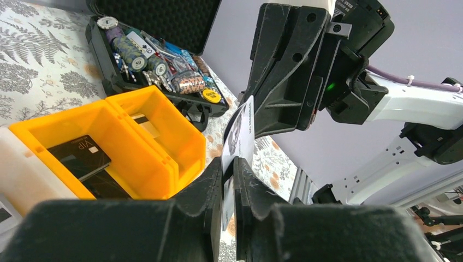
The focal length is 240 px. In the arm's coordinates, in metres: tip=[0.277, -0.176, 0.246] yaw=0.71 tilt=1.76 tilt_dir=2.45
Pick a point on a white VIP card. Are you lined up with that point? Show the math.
White VIP card: pixel (238, 139)
Going straight down, the gripper lands at: (229, 163)
Gap right in the image ≈ -0.005 m (measured in the arm's xy plane; from this camera angle, the point appears right of the landing spot)
Gap up in the image ≈ 0.005 m
Image right, in the arm's axes = (cos(yaw), sin(yaw)) = (cos(0.71), sin(0.71)) = (0.758, 0.652)
Image up, in the arm's axes = (-sin(yaw), cos(yaw)) = (-0.652, 0.758)
Move = gap right × image right + gap up × image up = -0.005 × (0.758, 0.652) + 0.005 × (-0.652, 0.758) = (-0.007, 0.001) m
Goal = tip + move = (0.277, -0.176) + (-0.007, 0.001) = (0.270, -0.175) m
Distance to move = √((-0.007)² + 0.001²) = 0.007 m
Lined up (within 0.02 m)? 0.007 < 0.02, so yes
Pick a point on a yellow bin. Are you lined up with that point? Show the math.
Yellow bin: pixel (179, 140)
Going straight down, the gripper lands at: (229, 163)
Gap right in the image ≈ 0.035 m (measured in the arm's xy plane; from this camera angle, the point appears left of the landing spot)
Gap up in the image ≈ 0.248 m
Image right, in the arm's axes = (cos(yaw), sin(yaw)) = (cos(0.71), sin(0.71)) = (0.758, 0.652)
Image up, in the arm's axes = (-sin(yaw), cos(yaw)) = (-0.652, 0.758)
Move = gap right × image right + gap up × image up = 0.035 × (0.758, 0.652) + 0.248 × (-0.652, 0.758) = (-0.135, 0.211) m
Goal = tip + move = (0.277, -0.176) + (-0.135, 0.211) = (0.142, 0.035) m
Distance to move = √((-0.135)² + 0.211²) = 0.250 m
Lined up (within 0.02 m)? 0.250 ≥ 0.02, so no
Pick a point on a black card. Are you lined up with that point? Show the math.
Black card: pixel (79, 154)
Going straight down, the gripper lands at: (229, 163)
Gap right in the image ≈ -0.089 m
Gap up in the image ≈ 0.132 m
Image right, in the arm's axes = (cos(yaw), sin(yaw)) = (cos(0.71), sin(0.71)) = (0.758, 0.652)
Image up, in the arm's axes = (-sin(yaw), cos(yaw)) = (-0.652, 0.758)
Move = gap right × image right + gap up × image up = -0.089 × (0.758, 0.652) + 0.132 × (-0.652, 0.758) = (-0.154, 0.042) m
Goal = tip + move = (0.277, -0.176) + (-0.154, 0.042) = (0.123, -0.134) m
Distance to move = √((-0.154)² + 0.042²) = 0.160 m
Lined up (within 0.02 m)? 0.160 ≥ 0.02, so no
